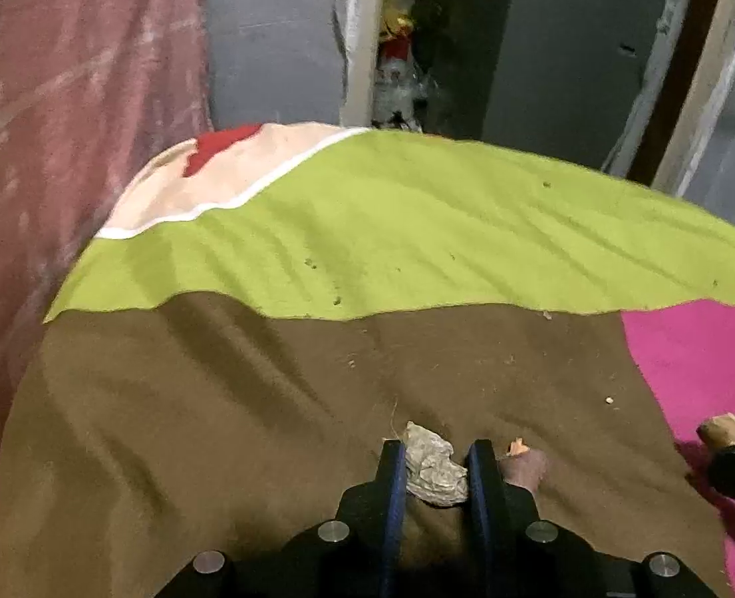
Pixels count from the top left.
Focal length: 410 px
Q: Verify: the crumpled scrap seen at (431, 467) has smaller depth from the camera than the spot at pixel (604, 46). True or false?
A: True
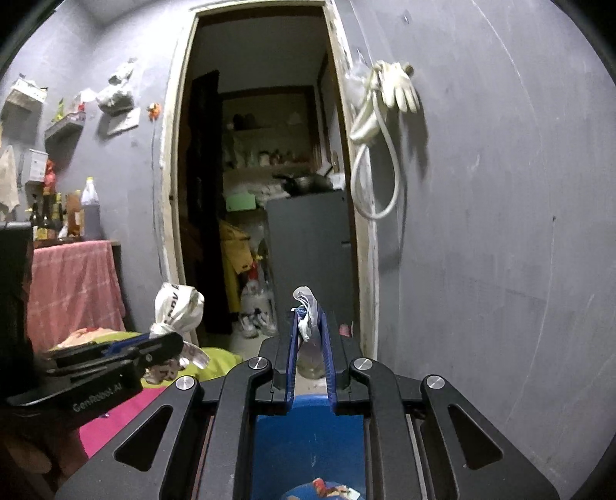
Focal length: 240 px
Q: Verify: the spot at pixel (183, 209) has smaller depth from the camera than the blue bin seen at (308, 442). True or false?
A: False
